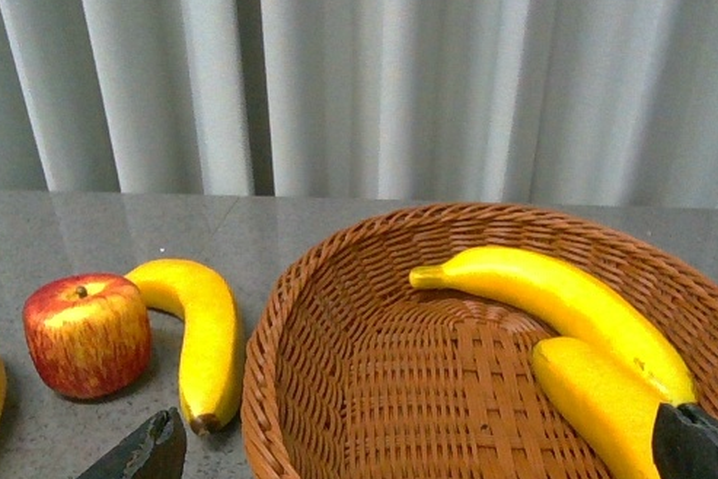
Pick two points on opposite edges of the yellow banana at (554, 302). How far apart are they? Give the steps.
Real size: about 15.8 cm
Endpoints: (453, 257), (681, 360)
Size in the image = sqrt((681 - 453)^2 + (360 - 257)^2) = 250 px
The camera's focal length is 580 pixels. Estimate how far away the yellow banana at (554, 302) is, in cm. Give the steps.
Depth = focal length * real size / size in the image = 580 * 15.8 / 250 = 36.7 cm
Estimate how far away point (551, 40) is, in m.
0.575
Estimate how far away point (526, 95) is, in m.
0.592
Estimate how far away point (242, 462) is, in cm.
30.0
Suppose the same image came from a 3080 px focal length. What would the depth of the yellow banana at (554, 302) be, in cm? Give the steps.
Depth = focal length * real size / size in the image = 3080 * 15.8 / 250 = 194.7 cm
